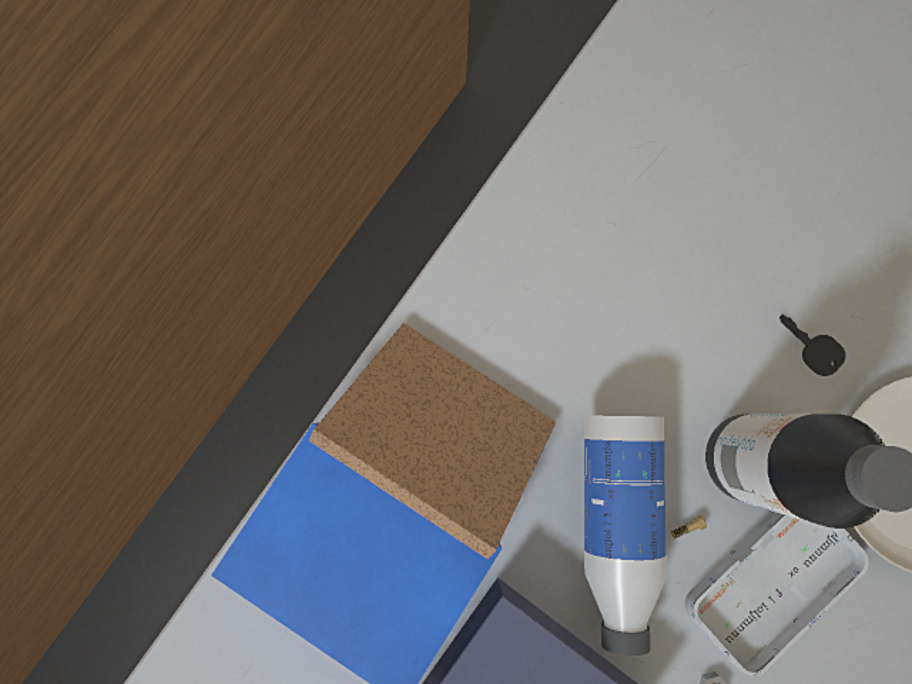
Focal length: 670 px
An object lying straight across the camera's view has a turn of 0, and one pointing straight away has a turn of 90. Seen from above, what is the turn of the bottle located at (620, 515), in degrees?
89
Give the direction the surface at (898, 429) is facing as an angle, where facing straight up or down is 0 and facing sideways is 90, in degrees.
0
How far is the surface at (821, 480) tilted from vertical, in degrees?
30
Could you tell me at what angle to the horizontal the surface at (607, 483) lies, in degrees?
38
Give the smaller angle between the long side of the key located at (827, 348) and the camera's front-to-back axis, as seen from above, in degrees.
50
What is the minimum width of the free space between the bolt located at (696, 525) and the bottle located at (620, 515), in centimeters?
1.6
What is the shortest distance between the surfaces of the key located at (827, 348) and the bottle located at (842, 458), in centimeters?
4.6
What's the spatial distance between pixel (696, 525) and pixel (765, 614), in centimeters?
7.5
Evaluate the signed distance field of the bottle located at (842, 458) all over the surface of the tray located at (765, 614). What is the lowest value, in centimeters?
0.6
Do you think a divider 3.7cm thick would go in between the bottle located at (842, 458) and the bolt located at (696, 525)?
No.
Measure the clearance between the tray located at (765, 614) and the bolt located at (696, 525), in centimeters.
2.4
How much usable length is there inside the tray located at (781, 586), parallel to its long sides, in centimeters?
10.8
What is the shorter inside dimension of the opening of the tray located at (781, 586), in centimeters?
5.6
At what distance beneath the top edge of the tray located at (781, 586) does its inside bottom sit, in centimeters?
1.5
